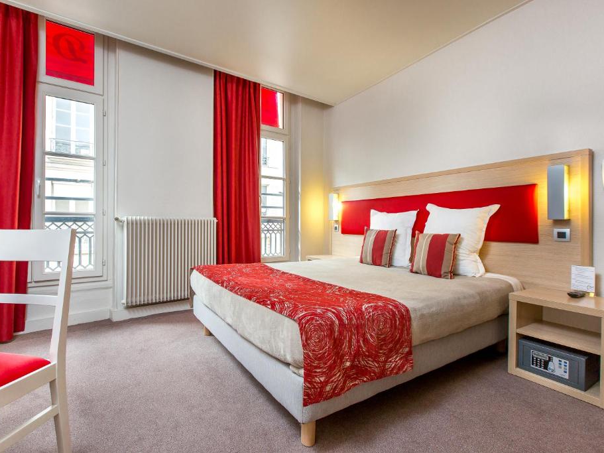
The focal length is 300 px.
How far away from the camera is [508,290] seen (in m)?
2.24

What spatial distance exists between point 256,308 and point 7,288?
8.14 feet

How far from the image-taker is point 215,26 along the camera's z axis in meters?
2.78

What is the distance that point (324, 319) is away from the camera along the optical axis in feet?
4.16

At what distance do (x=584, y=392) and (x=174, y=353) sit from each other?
264 cm

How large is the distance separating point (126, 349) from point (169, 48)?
3.00m

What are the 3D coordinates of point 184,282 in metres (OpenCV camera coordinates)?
(-1.36, 0.65, 3.38)

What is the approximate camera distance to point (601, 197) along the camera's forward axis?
218 centimetres

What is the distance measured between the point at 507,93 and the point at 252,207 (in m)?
2.96

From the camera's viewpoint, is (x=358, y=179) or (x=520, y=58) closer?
(x=520, y=58)

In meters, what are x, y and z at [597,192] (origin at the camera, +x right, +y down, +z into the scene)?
(2.11, -0.25, 2.20)

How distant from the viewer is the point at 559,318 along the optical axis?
7.54 ft

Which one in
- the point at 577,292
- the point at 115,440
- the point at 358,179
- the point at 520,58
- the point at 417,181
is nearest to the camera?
the point at 115,440

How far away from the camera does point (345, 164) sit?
4.43 meters

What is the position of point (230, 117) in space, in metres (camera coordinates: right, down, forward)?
(-0.94, -1.43, 3.83)

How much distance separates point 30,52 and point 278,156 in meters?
2.91

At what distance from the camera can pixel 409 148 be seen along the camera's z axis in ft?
11.5

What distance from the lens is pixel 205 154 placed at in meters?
3.65

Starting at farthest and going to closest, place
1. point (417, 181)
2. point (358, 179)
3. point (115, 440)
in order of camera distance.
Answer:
point (358, 179) → point (417, 181) → point (115, 440)

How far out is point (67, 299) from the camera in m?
1.14

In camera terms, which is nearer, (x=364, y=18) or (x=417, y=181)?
(x=364, y=18)

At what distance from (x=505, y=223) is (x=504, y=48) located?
5.08ft

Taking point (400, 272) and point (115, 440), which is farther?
point (400, 272)
